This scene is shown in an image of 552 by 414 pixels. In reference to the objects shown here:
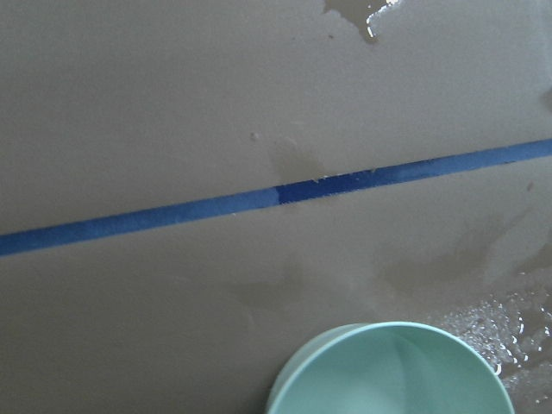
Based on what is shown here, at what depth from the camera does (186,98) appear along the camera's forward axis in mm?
202

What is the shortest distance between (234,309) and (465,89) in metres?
0.178

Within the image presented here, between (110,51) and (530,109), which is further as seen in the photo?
(530,109)

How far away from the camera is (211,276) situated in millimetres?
200

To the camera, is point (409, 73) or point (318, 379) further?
point (409, 73)

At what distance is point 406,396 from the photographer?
211 mm

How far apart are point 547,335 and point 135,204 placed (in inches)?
9.48

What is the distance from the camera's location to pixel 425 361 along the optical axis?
0.208 metres

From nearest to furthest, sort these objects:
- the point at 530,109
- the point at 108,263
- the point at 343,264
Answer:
the point at 108,263, the point at 343,264, the point at 530,109

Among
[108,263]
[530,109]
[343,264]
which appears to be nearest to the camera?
[108,263]

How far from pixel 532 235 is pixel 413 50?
0.127 m

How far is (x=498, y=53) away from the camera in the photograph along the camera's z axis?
0.234m

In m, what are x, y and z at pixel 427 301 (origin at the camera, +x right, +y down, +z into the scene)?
(0.083, 0.051, 0.221)

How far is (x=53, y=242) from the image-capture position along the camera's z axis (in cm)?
18.8

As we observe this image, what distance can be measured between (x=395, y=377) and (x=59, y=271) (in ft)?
0.575

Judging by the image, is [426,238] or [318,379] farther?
[426,238]

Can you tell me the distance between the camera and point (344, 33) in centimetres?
21.8

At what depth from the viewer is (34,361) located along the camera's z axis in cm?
18.4

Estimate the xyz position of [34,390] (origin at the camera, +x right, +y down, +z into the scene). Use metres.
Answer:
(-0.111, 0.083, 0.183)

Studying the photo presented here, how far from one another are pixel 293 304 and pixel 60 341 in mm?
112

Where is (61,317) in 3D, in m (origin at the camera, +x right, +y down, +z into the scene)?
(-0.100, 0.051, 0.187)

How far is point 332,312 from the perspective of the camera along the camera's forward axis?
0.211 metres

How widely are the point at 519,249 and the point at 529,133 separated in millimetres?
69
